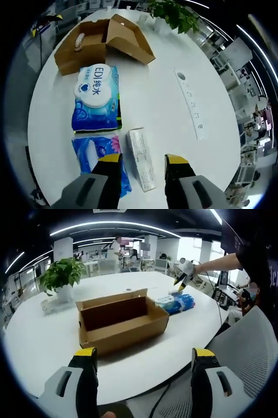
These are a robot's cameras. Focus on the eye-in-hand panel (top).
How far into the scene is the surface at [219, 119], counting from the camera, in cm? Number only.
35.0

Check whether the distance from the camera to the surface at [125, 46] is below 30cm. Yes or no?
Yes

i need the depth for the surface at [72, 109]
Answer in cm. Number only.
17.7

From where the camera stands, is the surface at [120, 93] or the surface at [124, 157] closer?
surface at [124, 157]

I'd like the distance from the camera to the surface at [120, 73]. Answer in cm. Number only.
25.2

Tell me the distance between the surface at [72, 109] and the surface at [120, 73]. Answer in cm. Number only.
17.0

